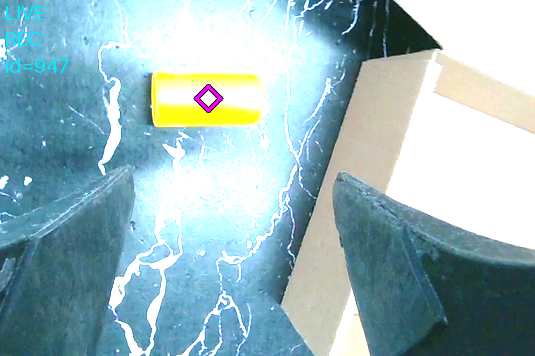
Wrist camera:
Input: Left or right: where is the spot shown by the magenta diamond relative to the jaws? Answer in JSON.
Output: {"estimate": "left"}
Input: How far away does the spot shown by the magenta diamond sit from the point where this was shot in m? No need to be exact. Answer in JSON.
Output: {"estimate_m": 0.19}
